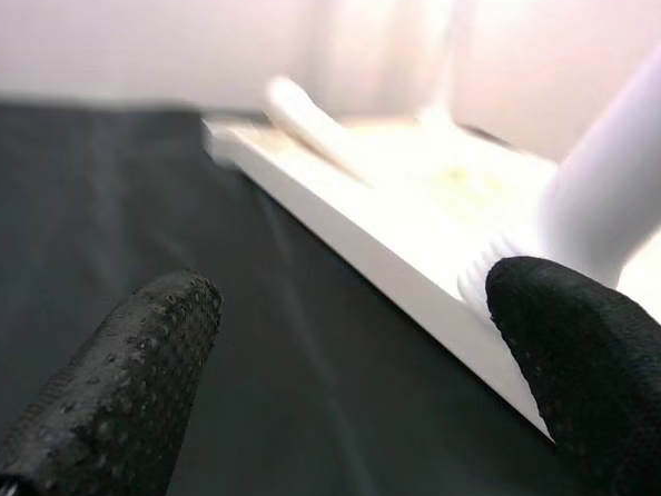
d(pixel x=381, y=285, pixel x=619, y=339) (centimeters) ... 25.4
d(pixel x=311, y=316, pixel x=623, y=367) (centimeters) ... 24.4
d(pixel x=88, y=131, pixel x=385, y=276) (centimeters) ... 41.9
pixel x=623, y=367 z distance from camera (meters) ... 0.064
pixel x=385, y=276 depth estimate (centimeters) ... 31.4
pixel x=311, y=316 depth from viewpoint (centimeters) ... 30.0
